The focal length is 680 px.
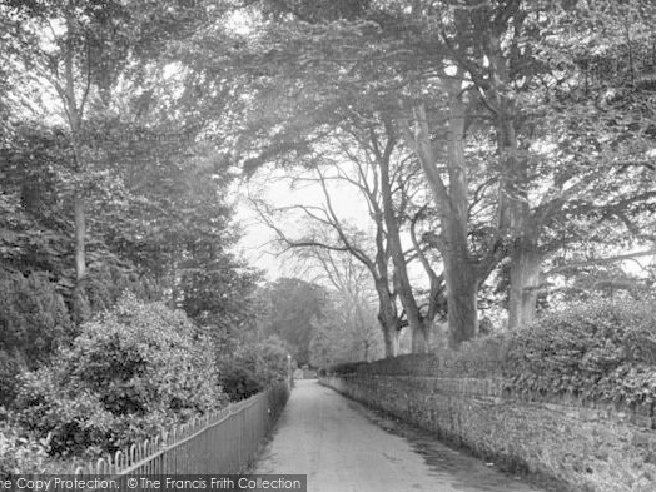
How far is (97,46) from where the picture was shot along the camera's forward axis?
14887 millimetres

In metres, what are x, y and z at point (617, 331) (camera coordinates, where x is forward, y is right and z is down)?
(8.08, 3.48, 1.02)

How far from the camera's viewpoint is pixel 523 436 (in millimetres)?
10821

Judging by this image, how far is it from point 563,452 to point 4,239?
10.9 metres

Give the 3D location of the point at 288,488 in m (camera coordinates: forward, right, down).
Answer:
(9.96, -0.58, 3.56)

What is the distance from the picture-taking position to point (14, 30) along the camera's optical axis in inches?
536

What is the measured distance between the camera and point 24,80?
14.0 m

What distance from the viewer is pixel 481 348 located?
44.8ft

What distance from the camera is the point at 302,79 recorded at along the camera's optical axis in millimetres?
13732

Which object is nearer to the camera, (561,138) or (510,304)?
(561,138)

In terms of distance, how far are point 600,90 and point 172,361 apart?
796cm

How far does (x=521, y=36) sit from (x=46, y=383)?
10871 mm

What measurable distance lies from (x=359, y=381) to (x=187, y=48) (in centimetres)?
2657

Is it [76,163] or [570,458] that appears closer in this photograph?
[570,458]

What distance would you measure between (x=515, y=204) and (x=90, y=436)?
34.8 ft

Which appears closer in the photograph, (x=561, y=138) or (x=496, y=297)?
(x=561, y=138)

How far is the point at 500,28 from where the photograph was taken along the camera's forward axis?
1415cm

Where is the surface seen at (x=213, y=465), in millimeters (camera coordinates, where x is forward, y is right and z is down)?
(7880, -1323, 2532)

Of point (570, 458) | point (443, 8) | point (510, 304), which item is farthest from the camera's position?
point (510, 304)

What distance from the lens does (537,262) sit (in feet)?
54.8

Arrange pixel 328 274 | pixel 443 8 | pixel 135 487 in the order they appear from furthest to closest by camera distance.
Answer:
pixel 328 274 > pixel 443 8 > pixel 135 487

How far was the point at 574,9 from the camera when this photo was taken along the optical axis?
1114 cm

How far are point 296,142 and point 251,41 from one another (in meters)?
7.40
